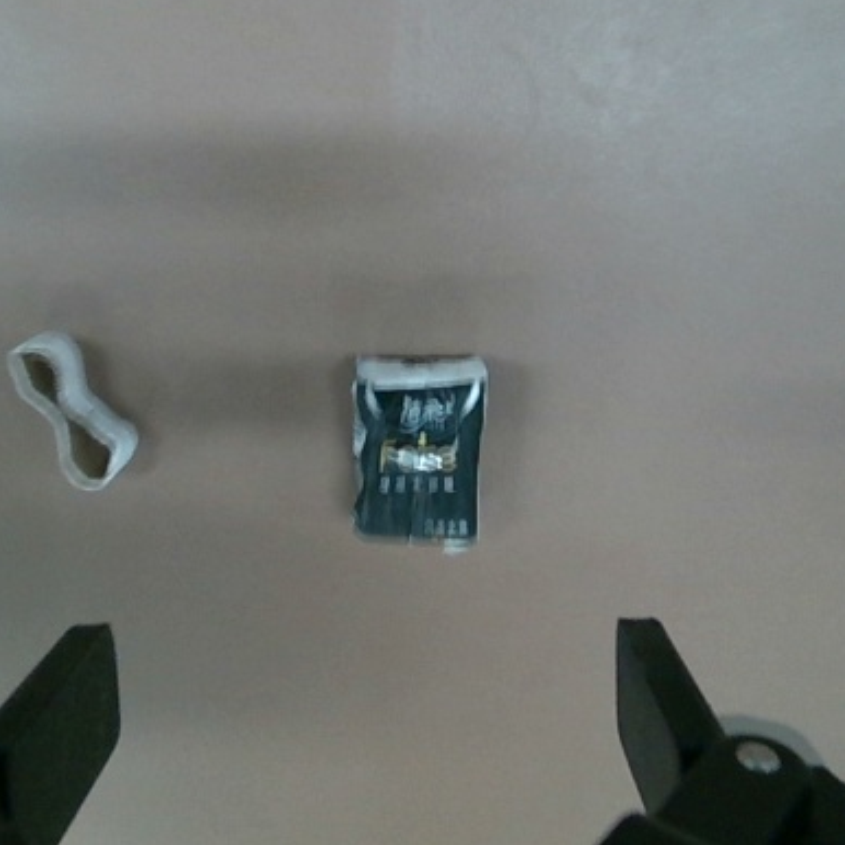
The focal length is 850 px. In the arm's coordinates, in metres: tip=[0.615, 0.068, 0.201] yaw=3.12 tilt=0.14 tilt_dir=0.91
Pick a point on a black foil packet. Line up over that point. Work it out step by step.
Black foil packet: pixel (421, 406)
Where the gripper would land: (432, 364)
Offset right in the picture ≈ -0.004 m
Offset up in the picture ≈ -0.016 m
Picture right, in the arm's axes = (cos(yaw), sin(yaw)) = (cos(3.12), sin(3.12)) = (-1.000, 0.022)
Picture up, in the arm's axes = (-sin(yaw), cos(yaw)) = (-0.022, -1.000)
Move = offset right × picture right + offset up × picture up = -0.004 × (-1.000, 0.022) + (-0.016) × (-0.022, -1.000) = (0.004, 0.016) m
Goal = tip + move = (0.615, 0.068) + (0.004, 0.016) = (0.619, 0.084) m
Distance to move = √(0.004² + 0.016²) = 0.016 m
Lined up before moving (within 0.02 m)? 0.016 < 0.02, so yes
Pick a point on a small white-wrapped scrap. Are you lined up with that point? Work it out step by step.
Small white-wrapped scrap: pixel (95, 438)
Where the gripper would land: (432, 364)
Offset right in the picture ≈ -0.151 m
Offset up in the picture ≈ -0.038 m
Picture right, in the arm's axes = (cos(yaw), sin(yaw)) = (cos(3.12), sin(3.12)) = (-1.000, 0.022)
Picture up, in the arm's axes = (-sin(yaw), cos(yaw)) = (-0.022, -1.000)
Move = offset right × picture right + offset up × picture up = -0.151 × (-1.000, 0.022) + (-0.038) × (-0.022, -1.000) = (0.152, 0.035) m
Goal = tip + move = (0.615, 0.068) + (0.152, 0.035) = (0.767, 0.103) m
Distance to move = √(0.152² + 0.035²) = 0.156 m
Lined up (within 0.02 m)? 0.156 ≥ 0.02, so no
